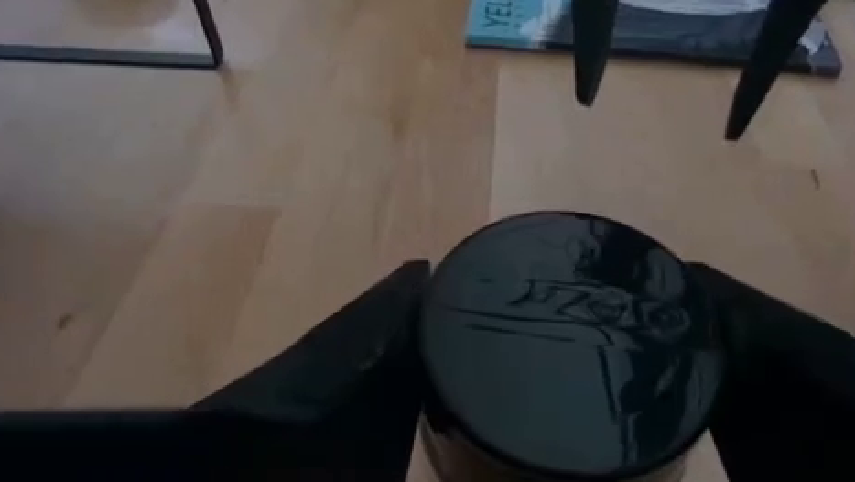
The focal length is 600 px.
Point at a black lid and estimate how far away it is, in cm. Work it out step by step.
Position in the image: (572, 349)
Edges: (422, 346), (718, 346)
Apparent size = 718 - 422 = 296 px
Real size: about 4.2 cm
Depth = focal length * real size / apparent size = 600 * 4.2 / 296 = 8.5 cm
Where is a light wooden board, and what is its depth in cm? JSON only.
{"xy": [165, 211], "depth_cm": 24.2}
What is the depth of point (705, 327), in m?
0.085
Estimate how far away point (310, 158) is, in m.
0.269
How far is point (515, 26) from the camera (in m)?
0.348
